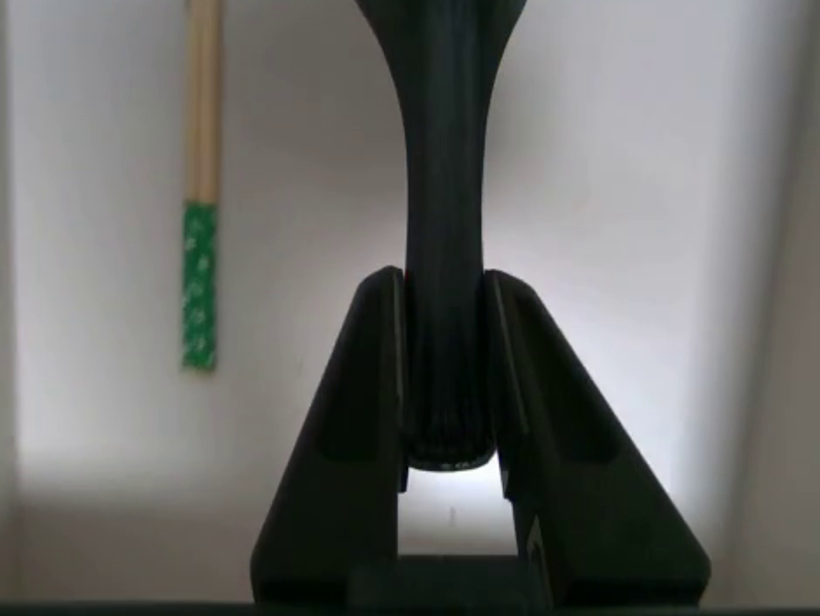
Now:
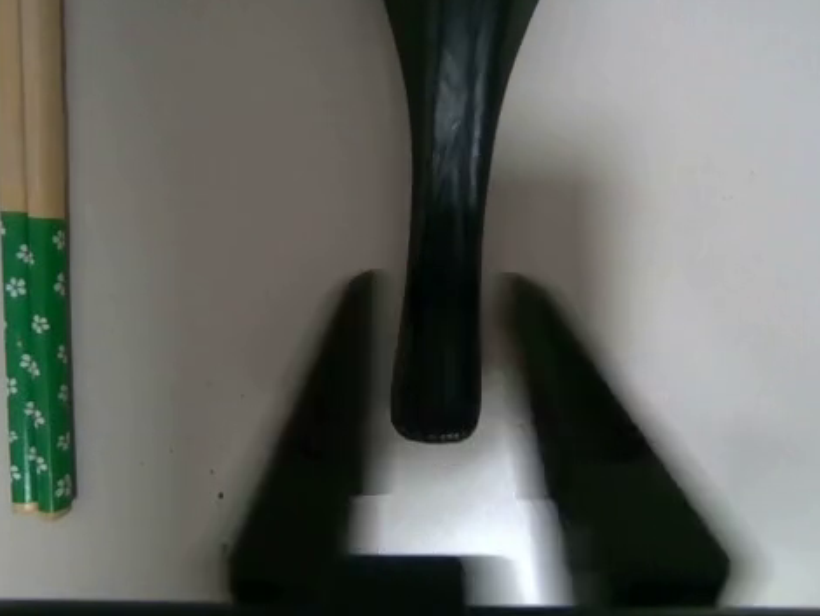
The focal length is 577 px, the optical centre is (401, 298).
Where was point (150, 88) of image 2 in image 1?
[267, 127]
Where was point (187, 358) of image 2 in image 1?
[282, 287]
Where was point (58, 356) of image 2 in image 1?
[211, 284]
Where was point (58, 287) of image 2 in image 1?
[212, 242]
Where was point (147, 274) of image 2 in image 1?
[260, 236]
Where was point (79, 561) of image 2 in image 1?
[215, 409]
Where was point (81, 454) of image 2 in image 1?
[221, 340]
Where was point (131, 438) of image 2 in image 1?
[248, 335]
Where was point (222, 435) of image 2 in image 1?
[302, 334]
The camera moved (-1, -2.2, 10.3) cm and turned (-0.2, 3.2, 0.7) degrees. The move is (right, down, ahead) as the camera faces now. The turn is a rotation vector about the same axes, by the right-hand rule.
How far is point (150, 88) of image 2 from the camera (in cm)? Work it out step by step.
Same point in image 1: (267, 127)
Lens distortion: small
With the camera's turn undone = (267, 127) rotated by (0.2, -3.2, -0.7) degrees = (230, 124)
Disparity in x = 230 − 150 = 80 px
Pixels from centre = 230 − 401 = -171 px
Depth = (focal length × move right − pixels from centre × move ahead) ÷ disparity = (577 × (-1) − (-171) × 10.3) ÷ 80 = (-577 − (-1761.3)) ÷ 80 = 1184.3 ÷ 80 = 14.8 cm
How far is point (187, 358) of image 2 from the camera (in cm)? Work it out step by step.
Same point in image 1: (282, 287)
Lens distortion: small
With the camera's turn undone = (282, 287) rotated by (0.2, -3.2, -0.7) degrees = (248, 286)
Disparity in y = 286 − 358 = -72 px
Pixels from centre = 286 − 298 = -12 px
Depth = (focal length × move down − pixels from centre × move ahead) ÷ disparity = (577 × (-2.2) − (-12) × 10.3) ÷ (-72) = (-1269.4 − (-123.6)) ÷ (-72) = -1145.8 ÷ (-72) = 15.9 cm
